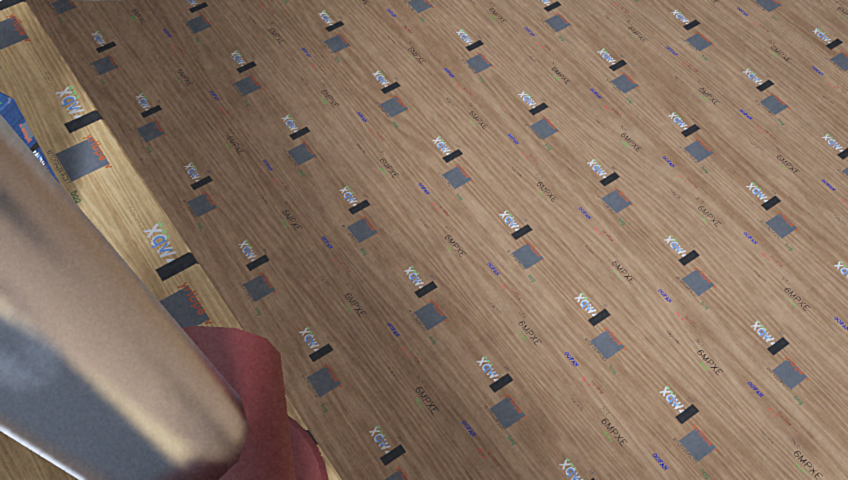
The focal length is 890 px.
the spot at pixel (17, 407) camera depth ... 0.31 m
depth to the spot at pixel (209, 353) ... 0.46 m
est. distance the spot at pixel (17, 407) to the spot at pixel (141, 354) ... 0.05 m
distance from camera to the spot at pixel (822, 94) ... 1.63 m
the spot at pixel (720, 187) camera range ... 1.51 m
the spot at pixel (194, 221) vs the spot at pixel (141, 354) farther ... The spot at pixel (194, 221)
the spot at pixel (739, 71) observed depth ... 1.66 m
